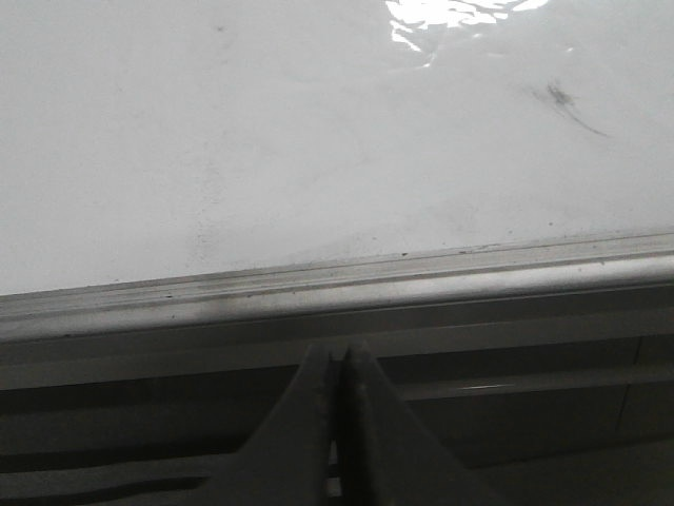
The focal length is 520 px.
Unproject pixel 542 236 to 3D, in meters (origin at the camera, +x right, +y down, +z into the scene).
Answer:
(0.081, 0.002, 0.206)

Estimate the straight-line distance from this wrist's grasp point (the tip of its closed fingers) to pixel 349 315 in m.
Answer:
0.092

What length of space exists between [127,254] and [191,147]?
0.053m

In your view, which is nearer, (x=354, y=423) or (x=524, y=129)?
(x=354, y=423)

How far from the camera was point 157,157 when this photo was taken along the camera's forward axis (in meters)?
0.224

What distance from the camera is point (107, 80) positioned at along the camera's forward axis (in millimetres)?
228

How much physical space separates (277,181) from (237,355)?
0.078m

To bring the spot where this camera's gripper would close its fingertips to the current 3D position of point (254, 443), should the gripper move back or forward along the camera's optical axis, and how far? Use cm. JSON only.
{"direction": "back", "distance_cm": 4.3}

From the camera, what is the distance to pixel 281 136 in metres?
0.219

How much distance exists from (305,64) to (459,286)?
0.112m

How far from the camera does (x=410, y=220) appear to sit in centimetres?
21.2

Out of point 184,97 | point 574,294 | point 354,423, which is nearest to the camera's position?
point 354,423

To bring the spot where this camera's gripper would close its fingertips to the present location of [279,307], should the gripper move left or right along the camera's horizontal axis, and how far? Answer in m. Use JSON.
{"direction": "left", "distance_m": 0.023}

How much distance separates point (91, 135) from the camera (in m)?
0.227

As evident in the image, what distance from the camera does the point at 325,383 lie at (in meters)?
0.092

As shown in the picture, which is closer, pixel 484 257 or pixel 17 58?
pixel 484 257

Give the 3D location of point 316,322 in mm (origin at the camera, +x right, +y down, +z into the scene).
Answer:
(-9, 37, 211)

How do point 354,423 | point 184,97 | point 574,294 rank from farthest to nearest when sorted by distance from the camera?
point 184,97
point 574,294
point 354,423

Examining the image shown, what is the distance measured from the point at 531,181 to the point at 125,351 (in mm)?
183

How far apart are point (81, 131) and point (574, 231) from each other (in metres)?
0.210

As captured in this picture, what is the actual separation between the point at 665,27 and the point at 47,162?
0.856 ft

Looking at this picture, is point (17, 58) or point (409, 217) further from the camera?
point (17, 58)

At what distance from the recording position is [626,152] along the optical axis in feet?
0.670

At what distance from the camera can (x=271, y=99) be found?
0.723ft

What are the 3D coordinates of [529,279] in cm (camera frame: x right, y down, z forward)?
(7.4, 1.8, 20.1)

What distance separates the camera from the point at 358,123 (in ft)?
0.709

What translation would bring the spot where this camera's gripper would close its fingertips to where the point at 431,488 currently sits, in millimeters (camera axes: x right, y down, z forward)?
(12, -2, -53)
